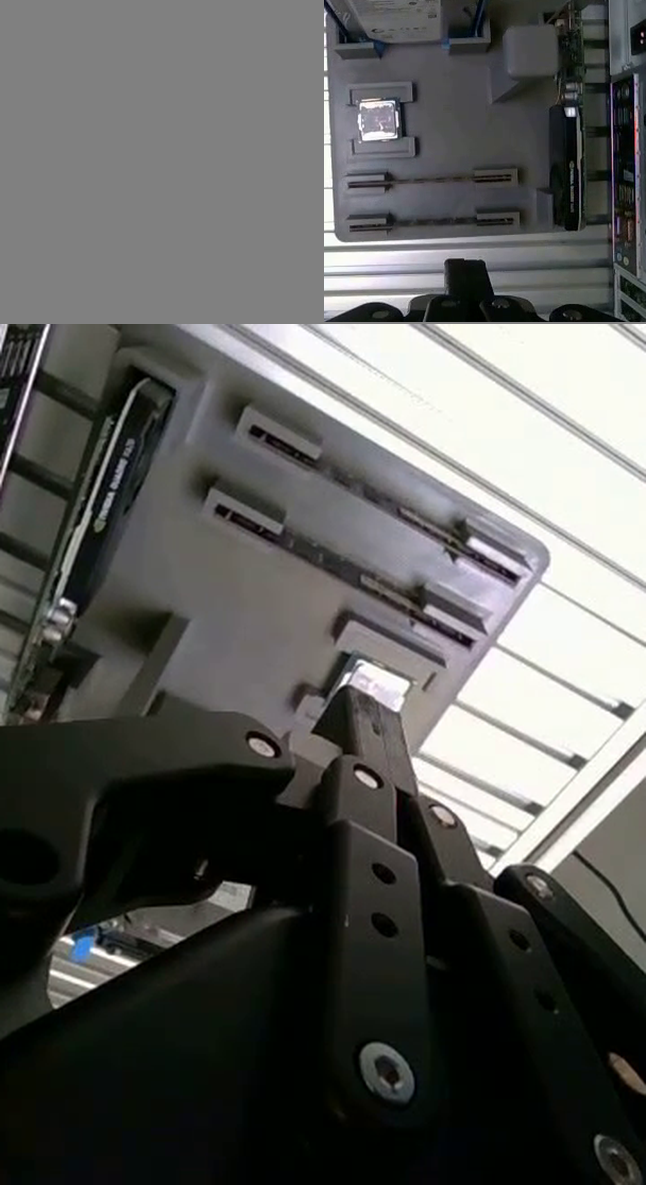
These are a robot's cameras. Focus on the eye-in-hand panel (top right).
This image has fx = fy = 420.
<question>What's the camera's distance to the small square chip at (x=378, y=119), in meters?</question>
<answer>0.355 meters</answer>
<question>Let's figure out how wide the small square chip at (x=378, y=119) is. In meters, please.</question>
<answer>0.034 meters</answer>
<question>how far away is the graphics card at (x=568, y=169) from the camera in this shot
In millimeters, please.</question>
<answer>296 millimeters</answer>
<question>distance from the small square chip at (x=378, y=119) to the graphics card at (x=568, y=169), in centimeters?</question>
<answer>15.9 centimeters</answer>
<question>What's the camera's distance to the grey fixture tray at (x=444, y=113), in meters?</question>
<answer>0.366 meters</answer>
